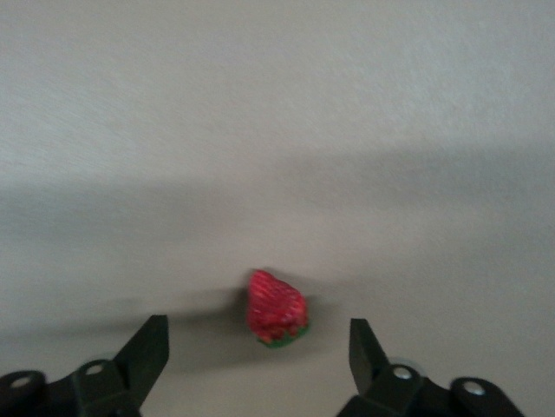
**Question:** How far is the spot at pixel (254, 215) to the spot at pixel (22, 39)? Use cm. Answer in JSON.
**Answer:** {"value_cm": 13.4}

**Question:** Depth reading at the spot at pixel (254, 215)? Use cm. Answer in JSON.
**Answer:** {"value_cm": 17.3}

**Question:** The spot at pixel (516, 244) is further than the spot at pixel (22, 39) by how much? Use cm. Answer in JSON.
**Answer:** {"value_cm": 3.0}

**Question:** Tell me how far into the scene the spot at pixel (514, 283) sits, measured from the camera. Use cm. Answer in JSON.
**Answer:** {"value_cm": 18.7}

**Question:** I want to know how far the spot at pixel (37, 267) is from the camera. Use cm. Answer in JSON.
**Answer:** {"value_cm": 17.2}

